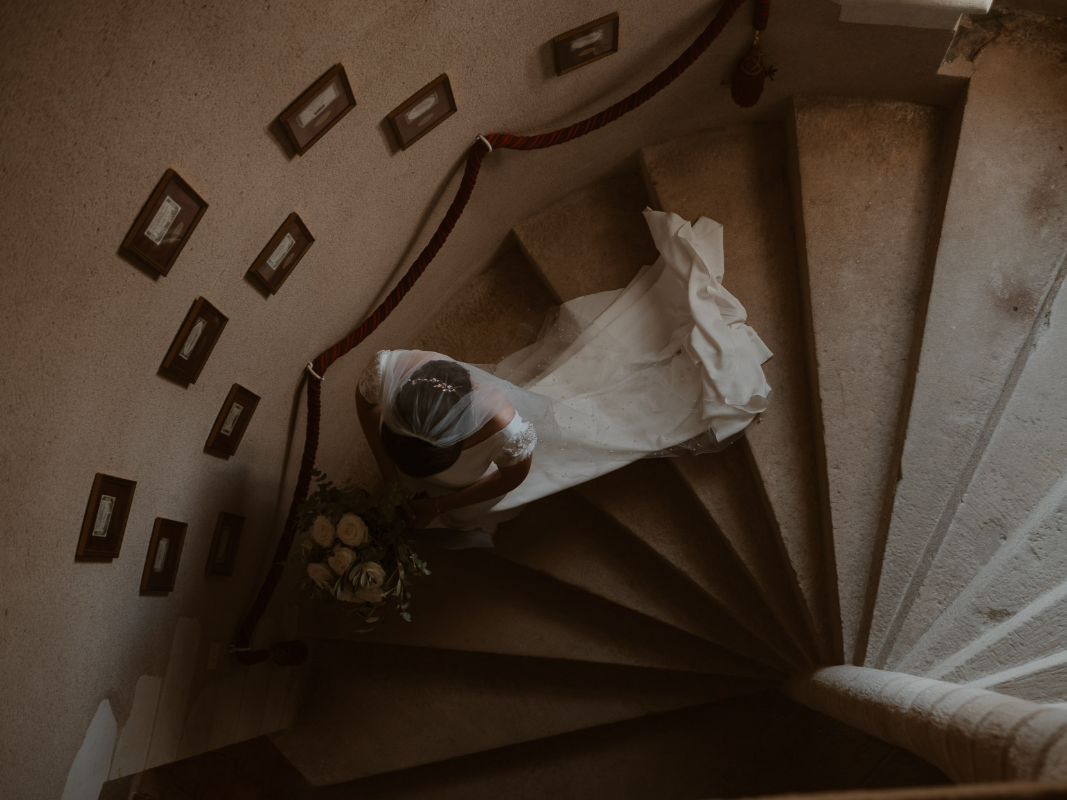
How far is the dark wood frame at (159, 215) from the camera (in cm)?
171.1
